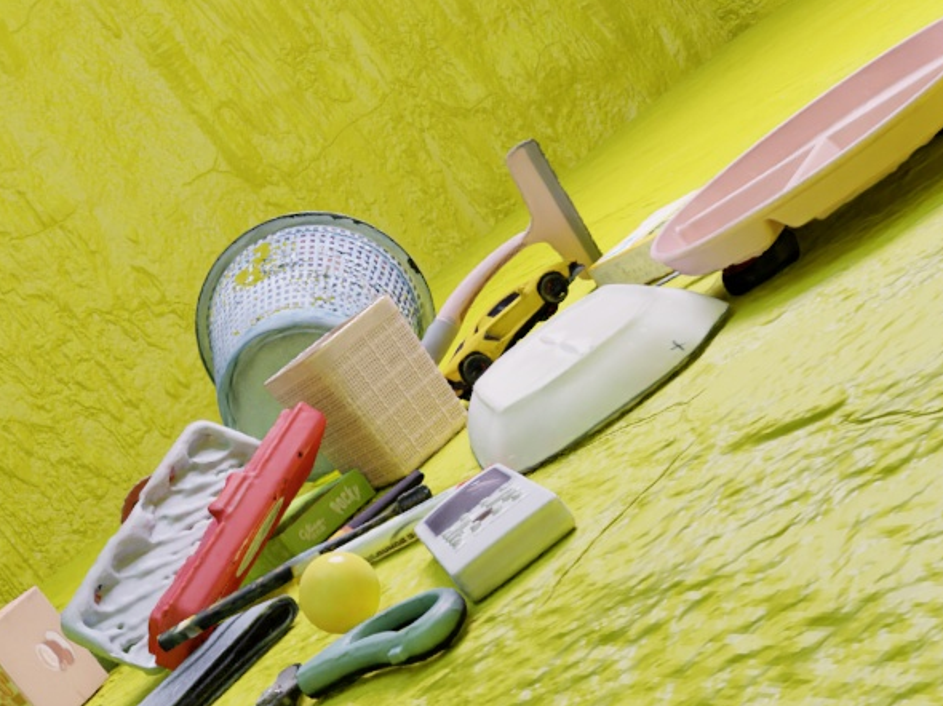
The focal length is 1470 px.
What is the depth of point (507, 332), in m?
1.09
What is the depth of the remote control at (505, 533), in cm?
68.4
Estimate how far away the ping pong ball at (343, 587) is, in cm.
71.4
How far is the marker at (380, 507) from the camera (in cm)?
92.0
